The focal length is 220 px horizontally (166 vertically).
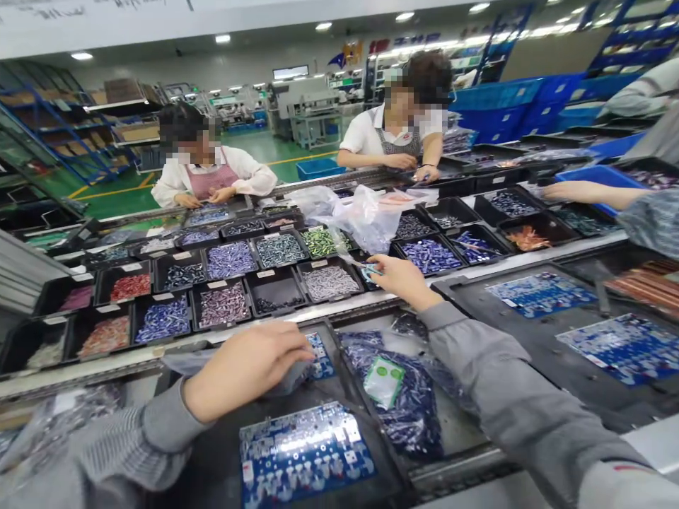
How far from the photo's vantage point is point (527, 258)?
25.27 inches

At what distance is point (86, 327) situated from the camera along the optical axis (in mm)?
391

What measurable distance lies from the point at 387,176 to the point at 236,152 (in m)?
0.765

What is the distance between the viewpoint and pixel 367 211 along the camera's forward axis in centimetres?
48.8

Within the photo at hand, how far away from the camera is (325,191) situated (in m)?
0.663

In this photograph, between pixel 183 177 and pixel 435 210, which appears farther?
pixel 183 177

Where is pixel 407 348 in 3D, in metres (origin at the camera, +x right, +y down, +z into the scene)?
(0.141, 0.267, 0.518)

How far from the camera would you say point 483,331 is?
327 millimetres

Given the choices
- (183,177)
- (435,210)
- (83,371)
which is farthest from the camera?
(183,177)

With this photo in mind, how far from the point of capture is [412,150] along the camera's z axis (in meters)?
1.174

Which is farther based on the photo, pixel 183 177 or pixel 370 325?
pixel 183 177

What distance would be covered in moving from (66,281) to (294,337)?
681 mm

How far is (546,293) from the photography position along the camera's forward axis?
557 millimetres

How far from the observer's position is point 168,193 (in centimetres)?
91.2

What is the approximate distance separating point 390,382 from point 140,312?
54.2 cm

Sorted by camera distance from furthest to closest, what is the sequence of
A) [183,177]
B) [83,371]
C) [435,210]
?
[183,177] → [435,210] → [83,371]

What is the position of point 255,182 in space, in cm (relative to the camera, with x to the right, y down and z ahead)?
(-37.0, -42.1, 93.2)

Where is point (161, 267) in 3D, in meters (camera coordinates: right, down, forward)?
(-0.440, 0.044, 0.484)

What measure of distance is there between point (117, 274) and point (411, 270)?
0.674 meters

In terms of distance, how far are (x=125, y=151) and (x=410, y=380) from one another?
22.709 feet

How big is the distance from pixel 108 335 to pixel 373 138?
53.17 inches

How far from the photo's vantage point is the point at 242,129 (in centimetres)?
716.5
